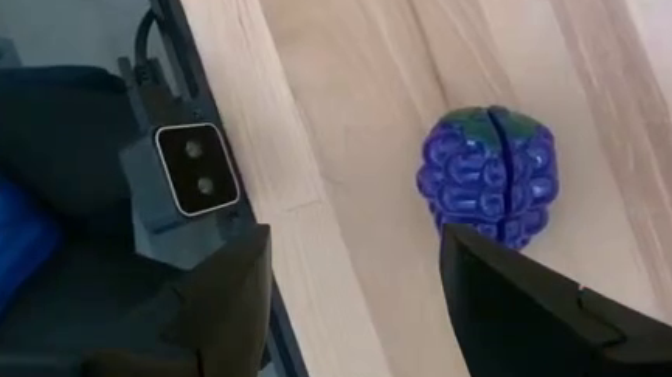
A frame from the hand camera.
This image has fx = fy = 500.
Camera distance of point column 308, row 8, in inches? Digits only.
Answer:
9.2
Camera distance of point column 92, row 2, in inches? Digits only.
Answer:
50.7
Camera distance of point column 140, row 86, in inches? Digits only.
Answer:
9.3
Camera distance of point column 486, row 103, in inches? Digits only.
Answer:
8.3
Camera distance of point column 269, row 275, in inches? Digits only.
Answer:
3.8
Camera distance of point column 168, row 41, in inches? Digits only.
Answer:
10.5
